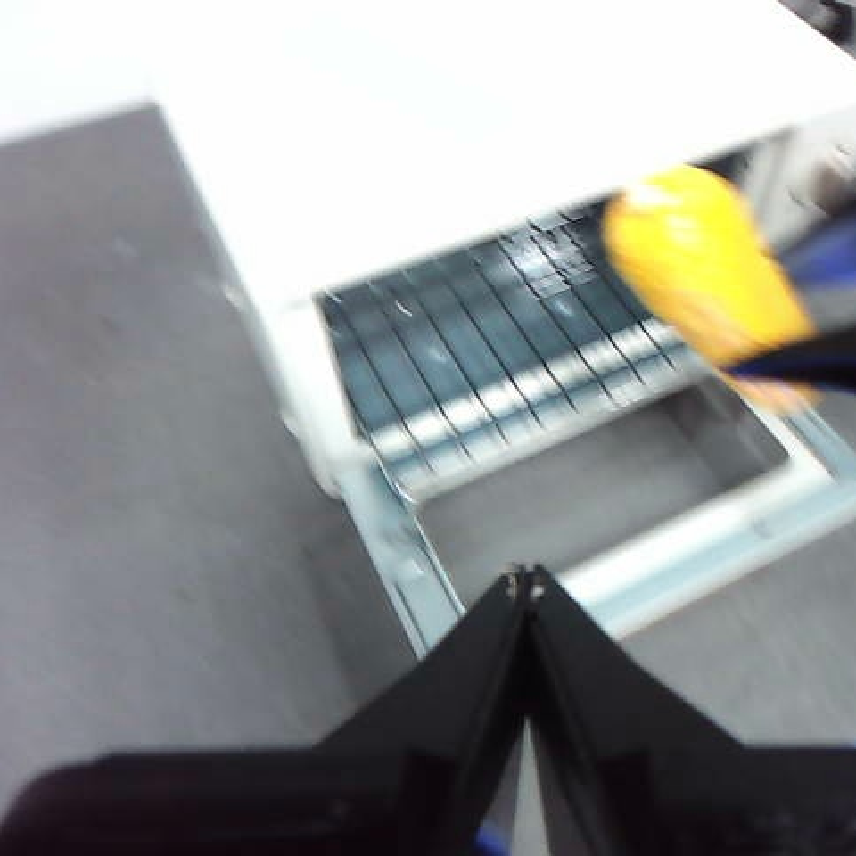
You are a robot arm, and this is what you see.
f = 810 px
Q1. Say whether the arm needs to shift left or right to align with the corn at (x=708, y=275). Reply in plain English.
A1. For alignment with the corn at (x=708, y=275), the direction of travel is right.

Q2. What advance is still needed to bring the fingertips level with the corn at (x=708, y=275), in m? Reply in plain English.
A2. For the fingertips to be even with the corn at (x=708, y=275), the arm must advance 0.256 m.

